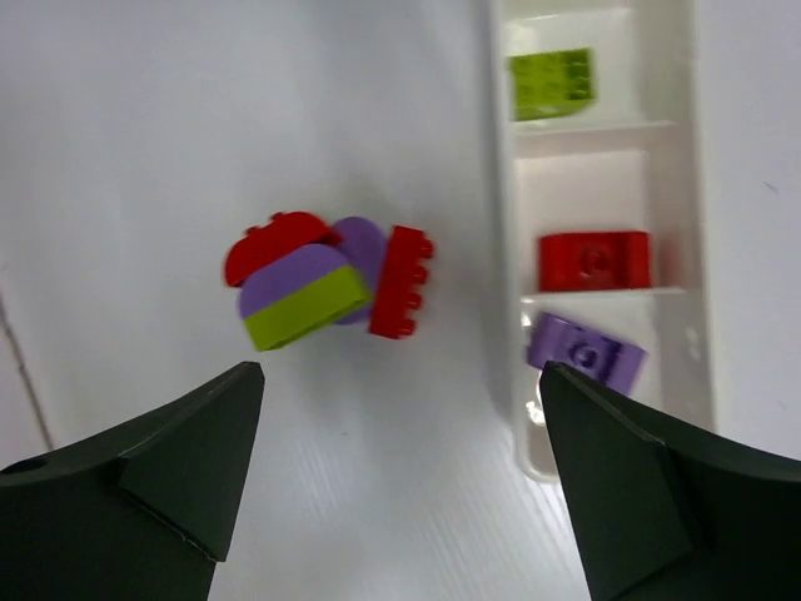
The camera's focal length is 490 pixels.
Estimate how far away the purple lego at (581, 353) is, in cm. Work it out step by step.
Physical span ≈ 5.8 cm
Endpoints: (533, 337), (637, 372)
Apparent span = sqrt((637 - 533)^2 + (372 - 337)^2) = 110 px
Distance = focal length * physical span / apparent span = 490 * 5.8 / 110 = 25.8 cm
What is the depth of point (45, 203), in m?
0.342
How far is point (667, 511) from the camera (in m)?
0.077
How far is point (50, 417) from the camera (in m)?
0.335
